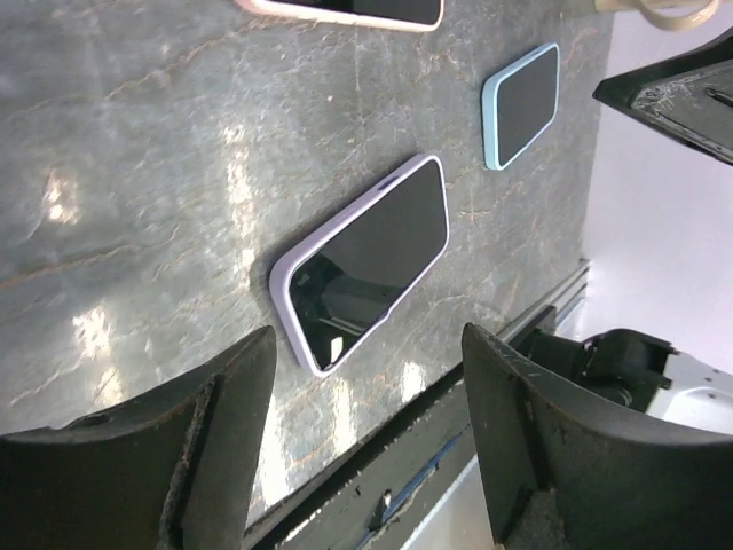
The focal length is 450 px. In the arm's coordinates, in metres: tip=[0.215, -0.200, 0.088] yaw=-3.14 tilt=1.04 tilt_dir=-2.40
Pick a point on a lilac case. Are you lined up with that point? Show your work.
Lilac case: pixel (286, 266)
Going straight down, the gripper lands at: (224, 290)
Gap right in the picture ≈ 0.028 m
Gap up in the picture ≈ 0.008 m
Picture right, in the arm's axes = (cos(yaw), sin(yaw)) = (cos(-3.14), sin(-3.14)) = (-1.000, -0.002)
Picture up, in the arm's axes = (-sin(yaw), cos(yaw)) = (0.002, -1.000)
Move = gap right * picture right + gap up * picture up = 0.028 * (-1.000, -0.002) + 0.008 * (0.002, -1.000) = (-0.028, -0.008) m
New position = tip + move = (0.215, -0.200) + (-0.028, -0.008) = (0.187, -0.208) m
Length of the move = sqrt((-0.028)^2 + (-0.008)^2) = 0.029 m
Lined up (within 0.02 m)? 0.029 >= 0.02, so no
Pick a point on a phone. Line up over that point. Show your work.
Phone: pixel (339, 283)
Going straight down, the gripper lands at: (224, 290)
Gap right in the picture ≈ 0.063 m
Gap up in the picture ≈ -0.008 m
Picture right, in the arm's axes = (cos(yaw), sin(yaw)) = (cos(-3.14), sin(-3.14)) = (-1.000, -0.002)
Picture up, in the arm's axes = (-sin(yaw), cos(yaw)) = (0.002, -1.000)
Move = gap right * picture right + gap up * picture up = 0.063 * (-1.000, -0.002) + (-0.008) * (0.002, -1.000) = (-0.063, 0.008) m
New position = tip + move = (0.215, -0.200) + (-0.063, 0.008) = (0.152, -0.192) m
Length of the move = sqrt((-0.063)^2 + 0.008^2) = 0.064 m
Already lined up (within 0.02 m)? 0.064 >= 0.02, so no
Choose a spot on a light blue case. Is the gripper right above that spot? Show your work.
Light blue case: pixel (489, 94)
Going straight down, the gripper lands at: (224, 290)
Gap right in the picture ≈ 0.238 m
Gap up in the picture ≈ 0.105 m
Picture right, in the arm's axes = (cos(yaw), sin(yaw)) = (cos(-3.14), sin(-3.14)) = (-1.000, -0.002)
Picture up, in the arm's axes = (-sin(yaw), cos(yaw)) = (0.002, -1.000)
Move = gap right * picture right + gap up * picture up = 0.238 * (-1.000, -0.002) + 0.105 * (0.002, -1.000) = (-0.238, -0.105) m
New position = tip + move = (0.215, -0.200) + (-0.238, -0.105) = (-0.023, -0.305) m
Length of the move = sqrt((-0.238)^2 + (-0.105)^2) = 0.260 m
Lined up (within 0.02 m)? 0.260 >= 0.02, so no
